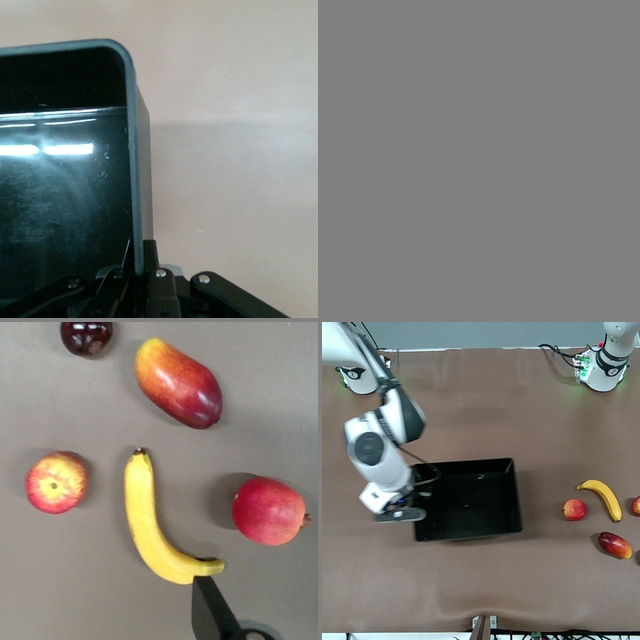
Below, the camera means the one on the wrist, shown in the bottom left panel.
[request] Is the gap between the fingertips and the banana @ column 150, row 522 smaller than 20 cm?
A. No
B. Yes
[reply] A
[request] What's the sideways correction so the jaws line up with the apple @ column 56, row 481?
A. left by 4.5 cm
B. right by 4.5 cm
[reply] A
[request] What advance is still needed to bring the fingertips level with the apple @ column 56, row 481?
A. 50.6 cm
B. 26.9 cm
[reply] B
